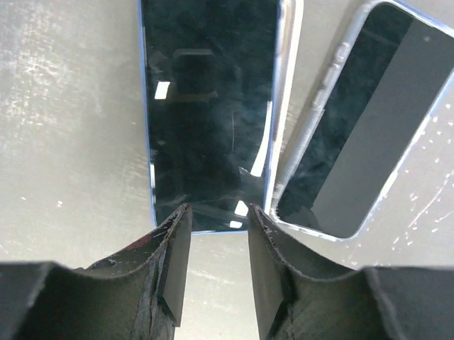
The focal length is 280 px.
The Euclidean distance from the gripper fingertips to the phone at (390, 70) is 0.13 m.
